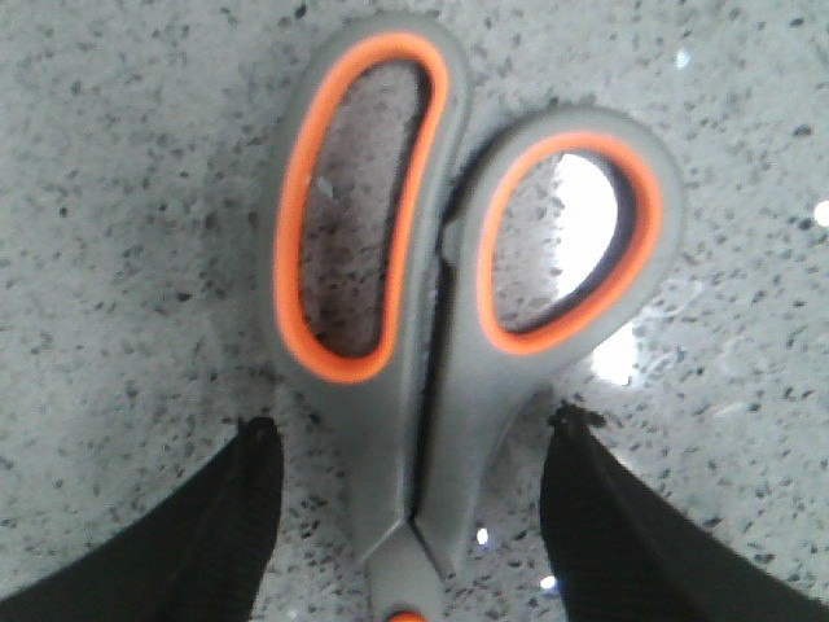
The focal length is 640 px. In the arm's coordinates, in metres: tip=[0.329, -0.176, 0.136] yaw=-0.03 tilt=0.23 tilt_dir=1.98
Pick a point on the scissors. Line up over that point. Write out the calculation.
Scissors: at (419, 447)
Where the gripper would land: (417, 442)
Offset right in the image: about 0.000 m
Offset up in the image: about -0.001 m
Image right, in the arm's axes = (cos(yaw), sin(yaw)) = (cos(-0.03), sin(-0.03)) = (1.000, -0.030)
Image up, in the arm's axes = (-sin(yaw), cos(yaw)) = (0.030, 1.000)
Move = offset right * image right + offset up * image up = 0.000 * (1.000, -0.030) + (-0.001) * (0.030, 1.000) = (0.000, -0.001) m
Goal = tip + move = (0.329, -0.176) + (0.000, -0.001) = (0.329, -0.177) m
Distance to move = sqrt(0.000^2 + (-0.001)^2) = 0.001 m
Lined up before moving (within 0.02 m)? 0.001 < 0.02, so yes
